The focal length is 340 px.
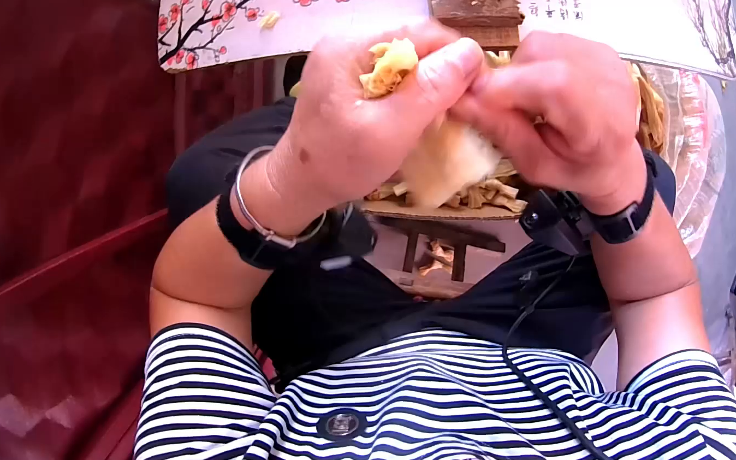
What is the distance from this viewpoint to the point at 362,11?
199mm

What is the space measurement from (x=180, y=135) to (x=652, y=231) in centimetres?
52.3

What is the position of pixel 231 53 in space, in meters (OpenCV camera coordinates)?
(-0.111, -0.131, 0.220)

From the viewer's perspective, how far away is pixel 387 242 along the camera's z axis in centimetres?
74.4

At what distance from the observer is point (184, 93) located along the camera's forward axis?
1.218 ft

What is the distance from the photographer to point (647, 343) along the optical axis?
0.665 feet

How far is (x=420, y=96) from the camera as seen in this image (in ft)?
0.401

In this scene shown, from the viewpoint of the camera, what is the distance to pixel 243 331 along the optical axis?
300 millimetres

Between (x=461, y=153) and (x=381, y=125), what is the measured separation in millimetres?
43

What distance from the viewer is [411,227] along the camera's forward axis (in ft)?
2.357

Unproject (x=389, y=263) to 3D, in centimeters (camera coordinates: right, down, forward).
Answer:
(4.6, 7.5, 74.0)

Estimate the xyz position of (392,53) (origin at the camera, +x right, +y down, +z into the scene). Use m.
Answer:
(0.008, -0.065, 0.112)

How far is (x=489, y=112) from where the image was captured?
0.136 metres

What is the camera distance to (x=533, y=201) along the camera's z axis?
22.6 cm
